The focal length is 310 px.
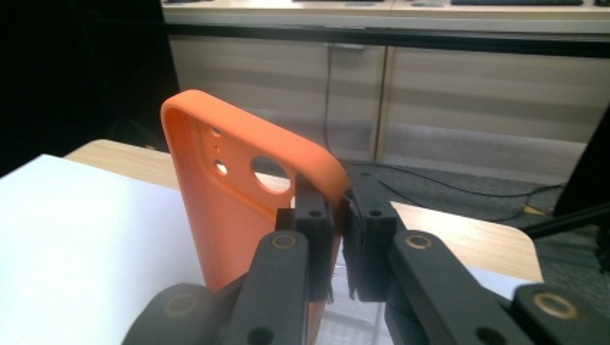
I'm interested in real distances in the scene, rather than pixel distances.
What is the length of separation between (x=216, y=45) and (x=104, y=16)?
463mm

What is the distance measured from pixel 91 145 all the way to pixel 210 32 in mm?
619

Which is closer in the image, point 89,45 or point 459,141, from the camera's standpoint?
point 89,45

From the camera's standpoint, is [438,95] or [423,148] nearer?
[438,95]

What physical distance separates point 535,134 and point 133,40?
1.713 m

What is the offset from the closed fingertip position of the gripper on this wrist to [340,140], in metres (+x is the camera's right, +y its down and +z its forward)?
(0.184, -0.177, 1.581)

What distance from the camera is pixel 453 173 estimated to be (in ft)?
5.355

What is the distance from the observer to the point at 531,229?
1179 millimetres

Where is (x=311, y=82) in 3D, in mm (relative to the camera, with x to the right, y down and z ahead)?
(33, -421, 1478)

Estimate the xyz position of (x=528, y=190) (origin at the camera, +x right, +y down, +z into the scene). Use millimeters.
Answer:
(1086, 91, 1503)

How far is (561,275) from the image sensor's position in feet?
3.732

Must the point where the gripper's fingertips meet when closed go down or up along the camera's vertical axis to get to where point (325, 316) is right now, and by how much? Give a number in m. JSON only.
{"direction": "down", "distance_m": 0.135}

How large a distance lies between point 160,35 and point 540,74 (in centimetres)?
146.1

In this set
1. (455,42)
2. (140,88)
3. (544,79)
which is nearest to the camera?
(455,42)

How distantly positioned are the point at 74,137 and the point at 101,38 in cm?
45.0

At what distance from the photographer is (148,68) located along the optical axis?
129.3 centimetres

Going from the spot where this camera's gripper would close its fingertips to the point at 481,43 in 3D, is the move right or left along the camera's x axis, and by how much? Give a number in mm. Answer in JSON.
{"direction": "right", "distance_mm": 466}

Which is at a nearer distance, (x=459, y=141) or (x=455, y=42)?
(x=455, y=42)

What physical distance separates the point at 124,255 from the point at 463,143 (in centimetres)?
164.6

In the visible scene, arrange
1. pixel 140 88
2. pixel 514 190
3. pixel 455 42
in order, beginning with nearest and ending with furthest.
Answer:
pixel 455 42 → pixel 140 88 → pixel 514 190

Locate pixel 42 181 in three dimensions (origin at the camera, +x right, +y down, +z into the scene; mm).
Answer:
(-427, 16, 506)

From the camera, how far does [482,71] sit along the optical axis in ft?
4.057

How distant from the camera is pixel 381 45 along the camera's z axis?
0.924 m

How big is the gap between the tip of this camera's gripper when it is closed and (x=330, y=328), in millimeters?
233

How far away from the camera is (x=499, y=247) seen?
390 millimetres

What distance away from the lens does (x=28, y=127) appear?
119.1cm

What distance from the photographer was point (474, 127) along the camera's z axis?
1.385 meters
